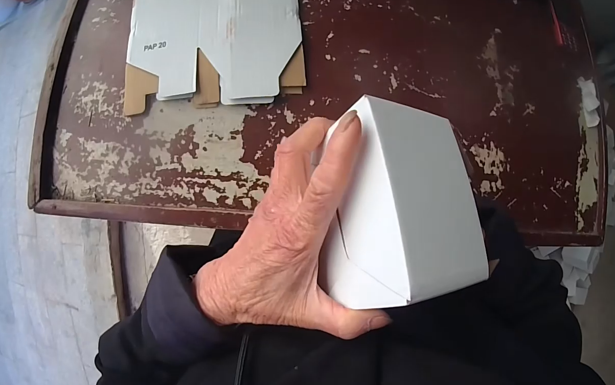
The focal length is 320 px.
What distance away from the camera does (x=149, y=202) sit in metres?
0.31

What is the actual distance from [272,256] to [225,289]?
44 mm

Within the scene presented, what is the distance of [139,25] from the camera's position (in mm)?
299

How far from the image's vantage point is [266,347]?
0.675 feet

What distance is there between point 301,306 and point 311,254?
0.04m

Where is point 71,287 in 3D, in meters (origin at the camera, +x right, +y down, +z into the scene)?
(-1.023, 0.394, 1.041)

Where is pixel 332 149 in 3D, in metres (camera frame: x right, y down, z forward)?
(0.013, -0.022, 0.164)

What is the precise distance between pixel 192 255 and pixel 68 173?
8.43 inches

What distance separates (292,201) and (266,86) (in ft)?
0.54

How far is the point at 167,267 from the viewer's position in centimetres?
22.0

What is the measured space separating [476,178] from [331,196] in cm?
27.0

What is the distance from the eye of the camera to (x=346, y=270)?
186mm

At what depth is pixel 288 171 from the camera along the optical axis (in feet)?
0.65

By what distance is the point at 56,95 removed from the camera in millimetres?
287

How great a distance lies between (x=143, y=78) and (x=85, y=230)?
0.89 metres

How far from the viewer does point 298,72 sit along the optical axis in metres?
0.32

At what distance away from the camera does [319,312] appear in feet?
0.60

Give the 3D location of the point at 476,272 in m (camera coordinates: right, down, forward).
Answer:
(0.106, 0.048, 0.171)
